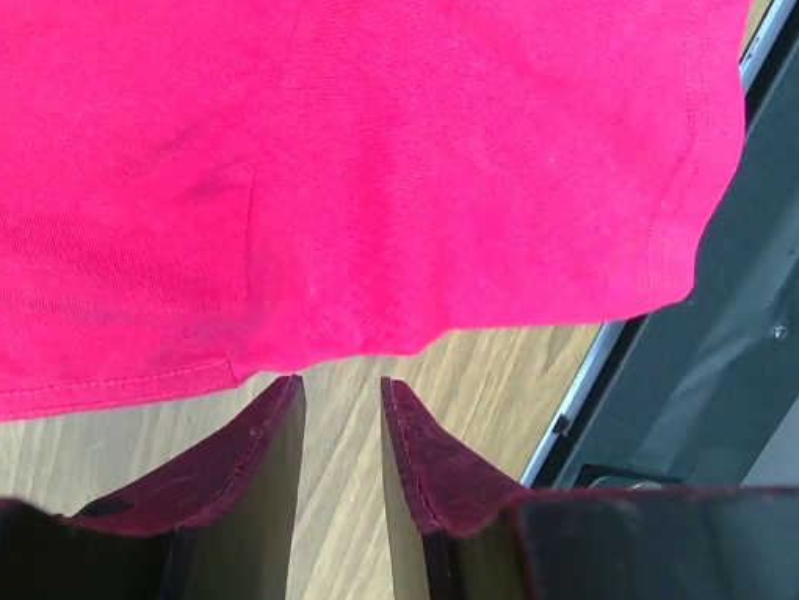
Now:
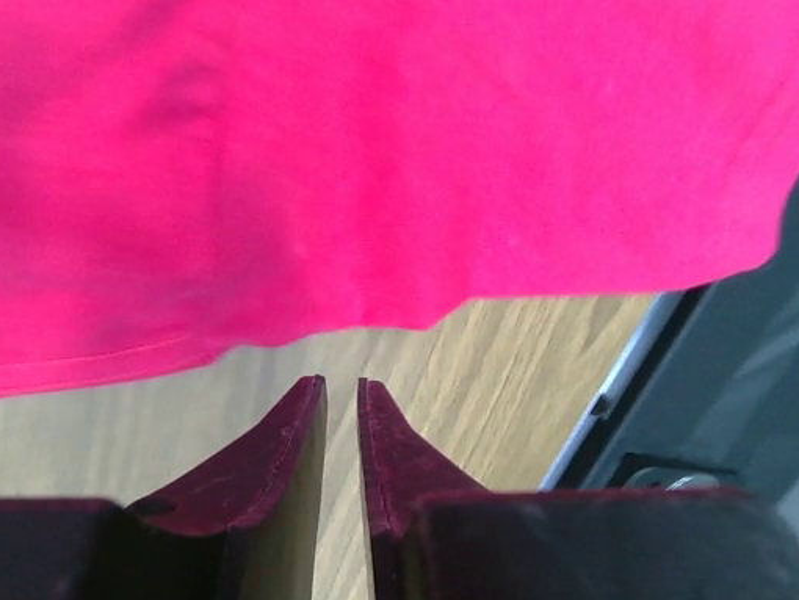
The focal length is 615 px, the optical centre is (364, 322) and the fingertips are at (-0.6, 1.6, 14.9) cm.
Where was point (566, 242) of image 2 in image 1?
[524, 281]
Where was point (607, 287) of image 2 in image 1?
[559, 318]
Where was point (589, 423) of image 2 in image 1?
[552, 439]
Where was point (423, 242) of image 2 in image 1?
[410, 284]
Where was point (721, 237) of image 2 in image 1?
[649, 276]
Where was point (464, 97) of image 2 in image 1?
[440, 172]
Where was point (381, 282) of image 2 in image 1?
[377, 316]
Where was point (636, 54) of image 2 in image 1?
[570, 135]
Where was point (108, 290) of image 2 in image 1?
[160, 324]
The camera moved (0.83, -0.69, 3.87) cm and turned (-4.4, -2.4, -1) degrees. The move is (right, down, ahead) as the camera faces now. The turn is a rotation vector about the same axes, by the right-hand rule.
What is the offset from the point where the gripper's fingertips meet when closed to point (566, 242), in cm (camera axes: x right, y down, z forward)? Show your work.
In image 1: (524, 281)
Lens distortion: small
Without the rotation = (524, 281) rotated by (4.4, 2.4, 1) degrees = (554, 236)
Disparity in x = 554 - 566 = -12 px
Pixels from centre = 554 - 364 = 190 px
Depth = (focal length * move right - pixels from centre * move ahead) / disparity = (615 * 0.83 - 190 * 3.87) / (-12) = (510.45 - 735.3) / (-12) = -224.85 / (-12) = 18.7 cm
Right of the camera = (x - centre x) * depth / focal length = (566 - 364) * 18.7 / 615 = 6.1 cm
Down from the camera = (y - centre y) * depth / focal length = (242 - 322) * 18.7 / 615 = -2.4 cm
From the fingertips = (right, down, depth) - fingertips = (6.1, -2.4, 18.7) - (-0.6, 1.6, 14.9) = (6.7, -4.0, 3.8) cm
Would the fingertips close on that exact spot? no
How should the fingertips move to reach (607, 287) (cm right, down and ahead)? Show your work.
In image 1: (559, 318)
Lens distortion: small
Without the rotation = (559, 318) rotated by (4.4, 2.4, 1) degrees = (589, 274)
Disparity in x = 589 - 607 = -18 px
Pixels from centre = 589 - 364 = 225 px
Depth = (focal length * move right - pixels from centre * move ahead) / disparity = (615 * 0.83 - 225 * 3.87) / (-18) = (510.45 - 870.75) / (-18) = -360.3 / (-18) = 20.0 cm
Right of the camera = (x - centre x) * depth / focal length = (607 - 364) * 20.0 / 615 = 7.9 cm
Down from the camera = (y - centre y) * depth / focal length = (287 - 322) * 20.0 / 615 = -1.1 cm
From the fingertips = (right, down, depth) - fingertips = (7.9, -1.1, 20.0) - (-0.6, 1.6, 14.9) = (8.5, -2.7, 5.1) cm
Would the fingertips close on that exact spot? no
